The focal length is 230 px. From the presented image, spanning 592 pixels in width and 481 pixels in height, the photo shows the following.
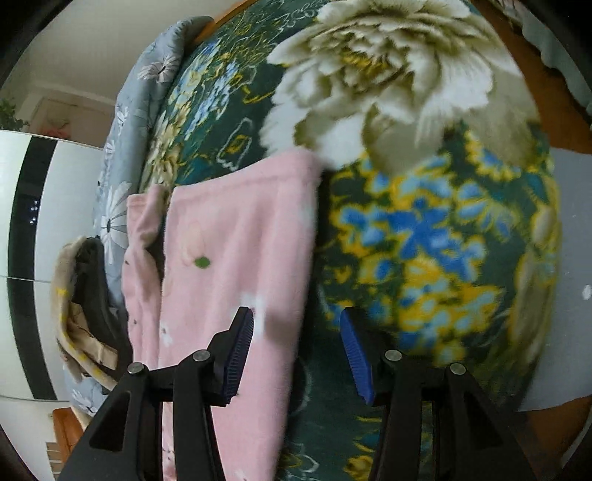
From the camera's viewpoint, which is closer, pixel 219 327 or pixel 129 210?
pixel 219 327

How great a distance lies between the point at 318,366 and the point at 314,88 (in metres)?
0.200

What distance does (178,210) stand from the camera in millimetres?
204

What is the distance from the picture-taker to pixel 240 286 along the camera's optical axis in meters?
0.153

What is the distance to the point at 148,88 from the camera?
0.374m

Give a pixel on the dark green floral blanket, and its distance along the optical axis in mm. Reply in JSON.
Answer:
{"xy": [426, 241], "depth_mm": 102}

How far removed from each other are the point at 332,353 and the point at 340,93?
17.5cm

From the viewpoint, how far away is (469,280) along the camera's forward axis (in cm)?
8.8

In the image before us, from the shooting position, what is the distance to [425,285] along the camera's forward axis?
101 mm

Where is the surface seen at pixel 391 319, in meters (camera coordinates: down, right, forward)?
(0.034, 0.051, 0.109)

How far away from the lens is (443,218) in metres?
0.098

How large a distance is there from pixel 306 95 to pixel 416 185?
0.113 metres

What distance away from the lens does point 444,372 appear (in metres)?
0.062

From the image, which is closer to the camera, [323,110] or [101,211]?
[323,110]

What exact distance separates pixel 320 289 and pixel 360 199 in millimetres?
57

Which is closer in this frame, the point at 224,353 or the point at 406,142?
the point at 224,353

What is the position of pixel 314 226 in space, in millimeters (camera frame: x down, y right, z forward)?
(-17, 12, 136)

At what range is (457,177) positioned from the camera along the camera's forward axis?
0.093 m
